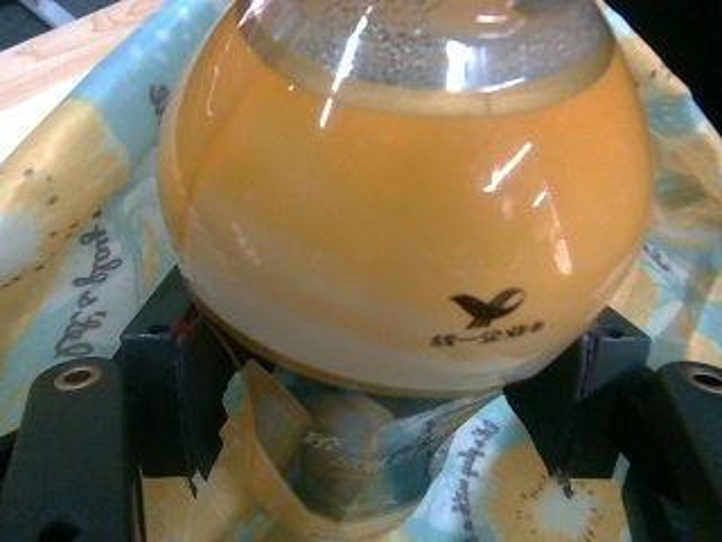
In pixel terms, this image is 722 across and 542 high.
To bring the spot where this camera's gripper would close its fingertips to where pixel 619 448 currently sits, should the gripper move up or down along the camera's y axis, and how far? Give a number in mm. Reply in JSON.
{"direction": "down", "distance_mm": 20}

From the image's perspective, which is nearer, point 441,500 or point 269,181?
point 269,181

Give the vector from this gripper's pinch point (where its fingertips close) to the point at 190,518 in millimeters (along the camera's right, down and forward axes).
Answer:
(-47, 62, 19)

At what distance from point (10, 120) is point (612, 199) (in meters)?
0.287

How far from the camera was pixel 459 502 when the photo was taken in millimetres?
160

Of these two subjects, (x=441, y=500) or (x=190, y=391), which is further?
(x=441, y=500)

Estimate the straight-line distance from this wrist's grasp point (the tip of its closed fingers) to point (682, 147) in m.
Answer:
0.114

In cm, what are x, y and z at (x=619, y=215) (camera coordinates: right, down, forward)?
(3.3, -0.7, 6.7)

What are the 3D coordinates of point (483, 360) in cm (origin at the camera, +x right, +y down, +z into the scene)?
(1.7, 1.2, 6.8)

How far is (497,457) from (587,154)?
0.133m

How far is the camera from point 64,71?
0.295 m

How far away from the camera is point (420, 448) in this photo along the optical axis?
88 mm

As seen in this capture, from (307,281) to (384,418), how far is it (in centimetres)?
2.9

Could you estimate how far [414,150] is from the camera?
0.057m

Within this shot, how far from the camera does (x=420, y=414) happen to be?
0.079 m

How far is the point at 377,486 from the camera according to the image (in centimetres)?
9.4

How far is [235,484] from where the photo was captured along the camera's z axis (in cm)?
13.9

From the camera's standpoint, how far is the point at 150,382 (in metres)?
0.072

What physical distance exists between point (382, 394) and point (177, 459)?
35mm

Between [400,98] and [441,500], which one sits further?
[441,500]

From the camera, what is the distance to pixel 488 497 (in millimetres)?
163

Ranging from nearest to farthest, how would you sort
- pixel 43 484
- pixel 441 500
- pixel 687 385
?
1. pixel 43 484
2. pixel 687 385
3. pixel 441 500

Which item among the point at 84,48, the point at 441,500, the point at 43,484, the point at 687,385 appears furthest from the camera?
the point at 84,48

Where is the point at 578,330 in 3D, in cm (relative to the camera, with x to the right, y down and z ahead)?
(3.0, 0.8, 7.2)

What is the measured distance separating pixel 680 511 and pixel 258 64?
7.9 cm

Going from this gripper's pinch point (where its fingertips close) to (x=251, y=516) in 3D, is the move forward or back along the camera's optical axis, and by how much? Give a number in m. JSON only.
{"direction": "forward", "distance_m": 0.025}
